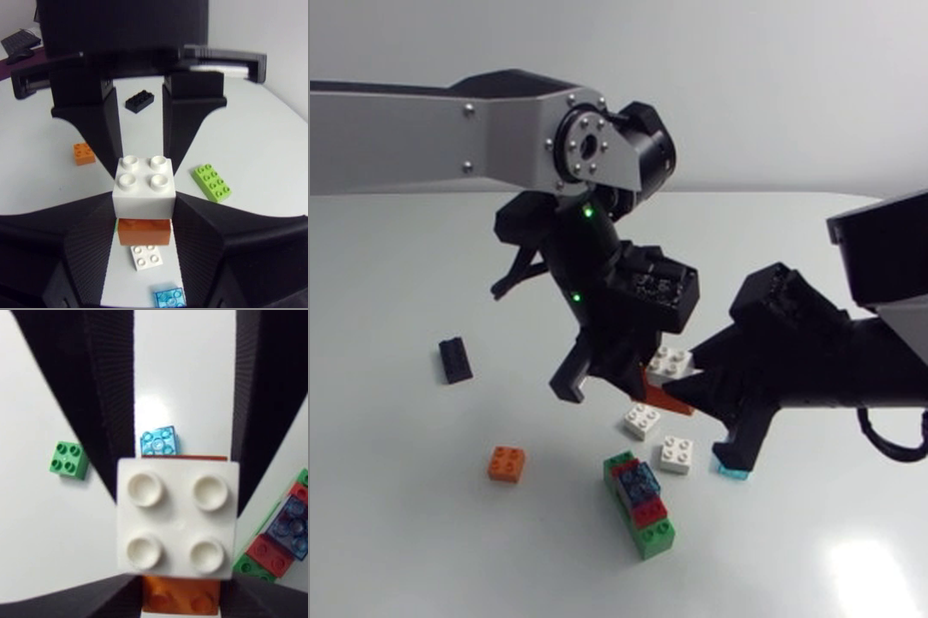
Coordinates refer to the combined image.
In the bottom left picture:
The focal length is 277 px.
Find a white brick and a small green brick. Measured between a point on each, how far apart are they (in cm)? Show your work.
White brick: at (176, 520), depth ~ 7.1 cm
Small green brick: at (66, 458), depth ~ 24.5 cm
Gap in the image plane ~ 11.4 cm
Depth gap = 24.5 - 7.1 = 17.4 cm
Straight-line distance = sqrt(gap in the image plane**2 + depth gap**2) = sqrt(11.4**2 + 17.4**2) = 20.8 cm
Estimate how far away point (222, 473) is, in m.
0.069
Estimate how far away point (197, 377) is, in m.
0.259
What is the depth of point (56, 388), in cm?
5.8
